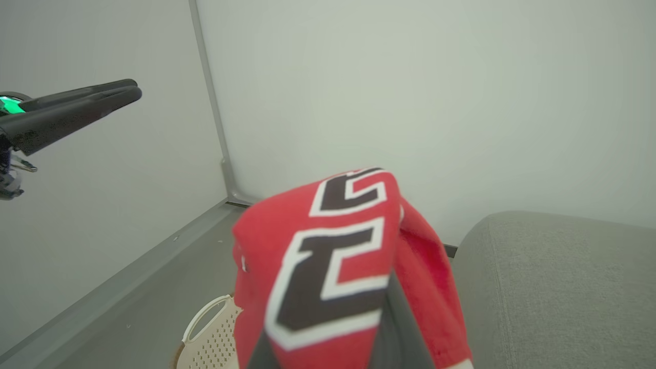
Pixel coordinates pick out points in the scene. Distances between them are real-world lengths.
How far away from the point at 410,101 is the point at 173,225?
2.810ft

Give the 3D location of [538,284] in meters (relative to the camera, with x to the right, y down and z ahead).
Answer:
(0.267, 0.103, 0.318)

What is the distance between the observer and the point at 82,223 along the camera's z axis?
0.632m

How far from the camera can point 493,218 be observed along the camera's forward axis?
492mm

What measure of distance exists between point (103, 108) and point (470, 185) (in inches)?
30.50

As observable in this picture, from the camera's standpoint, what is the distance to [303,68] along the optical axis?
29.98 inches

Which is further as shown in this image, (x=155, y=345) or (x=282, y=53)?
(x=282, y=53)

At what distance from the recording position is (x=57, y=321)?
623mm

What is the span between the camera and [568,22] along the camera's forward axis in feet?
1.554

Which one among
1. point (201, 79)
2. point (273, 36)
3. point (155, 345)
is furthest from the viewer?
point (201, 79)

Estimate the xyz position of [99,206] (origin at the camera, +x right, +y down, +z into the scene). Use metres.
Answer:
(-0.619, 0.007, 0.665)

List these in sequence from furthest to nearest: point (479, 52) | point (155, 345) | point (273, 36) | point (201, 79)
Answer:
point (201, 79) → point (273, 36) → point (155, 345) → point (479, 52)

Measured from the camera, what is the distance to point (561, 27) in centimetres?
48.1

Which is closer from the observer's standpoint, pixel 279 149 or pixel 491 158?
pixel 491 158

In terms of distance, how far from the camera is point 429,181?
759mm

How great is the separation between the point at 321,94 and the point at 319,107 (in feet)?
0.136

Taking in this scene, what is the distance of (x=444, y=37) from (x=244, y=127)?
702 millimetres

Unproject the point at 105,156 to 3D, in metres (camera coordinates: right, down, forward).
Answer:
(-0.599, -0.125, 0.661)

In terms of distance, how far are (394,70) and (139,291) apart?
1.001 meters

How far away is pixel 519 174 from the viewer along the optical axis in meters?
0.648

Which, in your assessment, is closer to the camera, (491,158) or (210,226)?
(491,158)

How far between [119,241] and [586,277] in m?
1.019

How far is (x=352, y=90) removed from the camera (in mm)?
729
